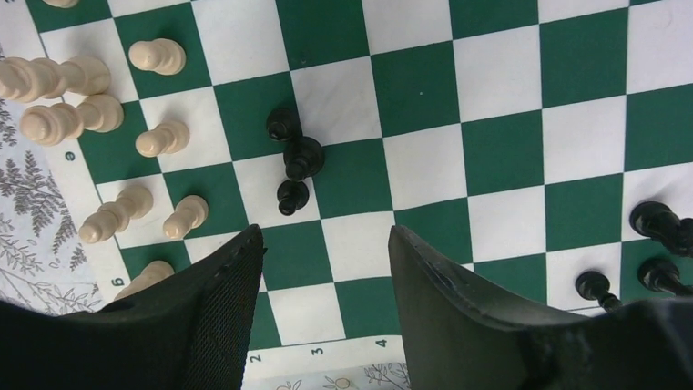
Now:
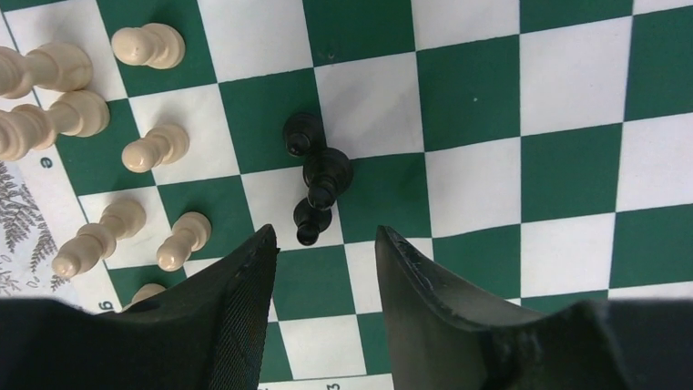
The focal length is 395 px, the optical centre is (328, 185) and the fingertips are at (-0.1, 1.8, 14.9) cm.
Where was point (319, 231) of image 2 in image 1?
[298, 205]
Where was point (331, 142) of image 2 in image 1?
[306, 132]
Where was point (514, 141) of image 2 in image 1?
[455, 127]
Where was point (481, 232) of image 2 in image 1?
[434, 205]
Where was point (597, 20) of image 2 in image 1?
[512, 28]
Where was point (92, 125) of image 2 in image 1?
[110, 121]
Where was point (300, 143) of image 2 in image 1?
[278, 130]
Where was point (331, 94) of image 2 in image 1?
[305, 92]
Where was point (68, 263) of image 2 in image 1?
[92, 232]
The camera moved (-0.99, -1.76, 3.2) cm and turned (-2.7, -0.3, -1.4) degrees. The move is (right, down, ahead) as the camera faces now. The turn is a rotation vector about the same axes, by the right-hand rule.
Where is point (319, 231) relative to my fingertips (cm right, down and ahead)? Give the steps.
Match in image 1: (298, 205)
Lens distortion: small
Corrected for the turn = (298, 205) rotated by (2.7, 0.3, 1.4) degrees = (300, 186)
Shift in y = 186 - 231 = -45 px
Pixels from centre = 186 - 185 = 1 px
Depth = (focal length × move down - pixels from centre × move ahead) / shift = (395 × (-1.76) - 1 × 3.2) / (-45) = (-695.2 - 3.2) / (-45) = -698.4 / (-45) = 15.5 cm
Right of the camera = (x - centre x) × depth / focal length = (319 - 328) × 15.5 / 395 = -0.4 cm
Down from the camera = (y - centre y) × depth / focal length = (231 - 185) × 15.5 / 395 = 1.8 cm
Offset = (right, down, depth) - fingertips = (-0.4, 1.8, 15.5) - (-0.1, 1.8, 14.9) = (-0.3, 0.0, 0.6) cm
Between the fingers? yes
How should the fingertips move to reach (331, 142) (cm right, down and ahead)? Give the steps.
Match in image 1: (306, 132)
Lens distortion: small
Corrected for the turn = (306, 132) rotated by (2.7, 0.3, 1.4) degrees = (309, 112)
Shift in y = 112 - 142 = -30 px
Pixels from centre = 112 - 185 = -73 px
Depth = (focal length × move down - pixels from centre × move ahead) / shift = (395 × (-1.76) - (-73) × 3.2) / (-30) = (-695.2 - (-233.6)) / (-30) = -461.6 / (-30) = 15.4 cm
Right of the camera = (x - centre x) × depth / focal length = (331 - 328) × 15.4 / 395 = 0.1 cm
Down from the camera = (y - centre y) × depth / focal length = (142 - 185) × 15.4 / 395 = -1.7 cm
Offset = (right, down, depth) - fingertips = (0.1, -1.7, 15.4) - (-0.1, 1.8, 14.9) = (0.2, -3.5, 0.5) cm
Between the fingers? no
